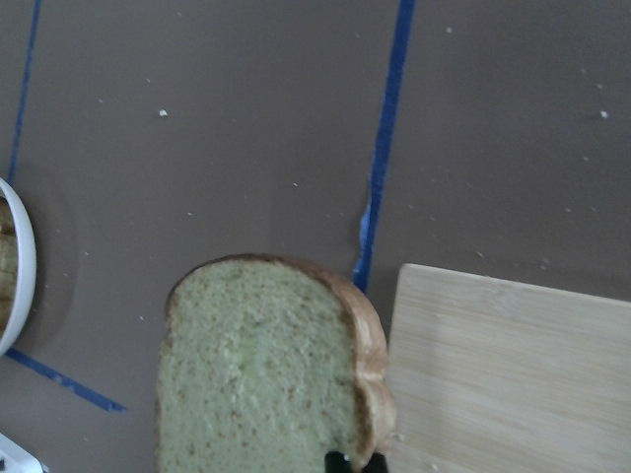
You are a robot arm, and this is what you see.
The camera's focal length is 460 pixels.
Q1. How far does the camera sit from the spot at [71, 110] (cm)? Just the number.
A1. 42.6

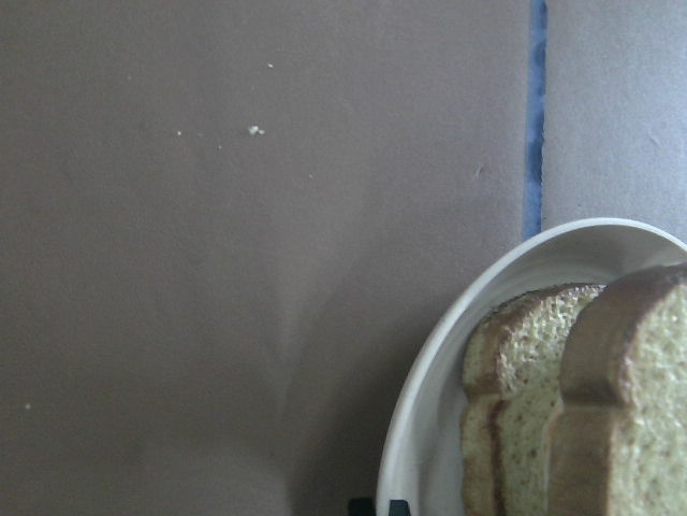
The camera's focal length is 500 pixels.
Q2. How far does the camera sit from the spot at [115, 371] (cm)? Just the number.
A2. 15.4

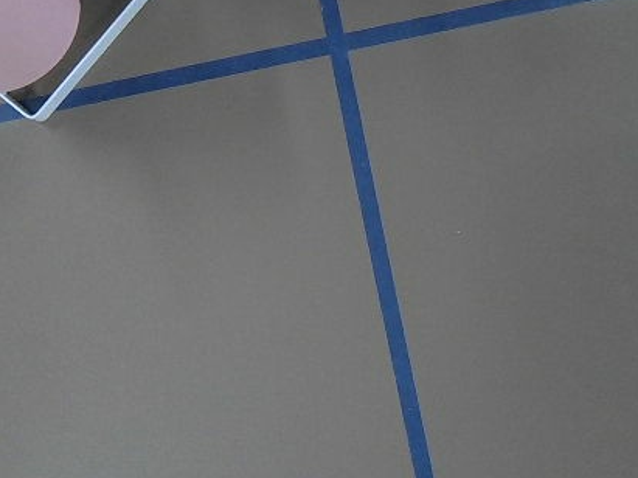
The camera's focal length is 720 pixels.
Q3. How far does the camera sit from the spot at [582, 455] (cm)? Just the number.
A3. 40.8

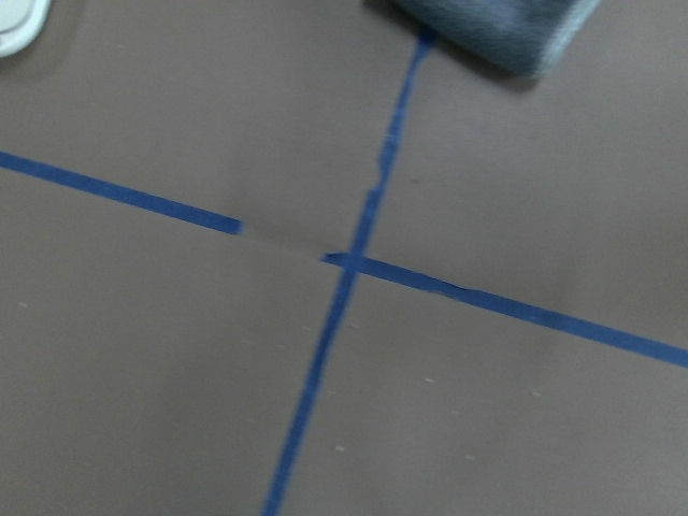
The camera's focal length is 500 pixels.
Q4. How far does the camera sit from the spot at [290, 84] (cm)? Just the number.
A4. 31.1

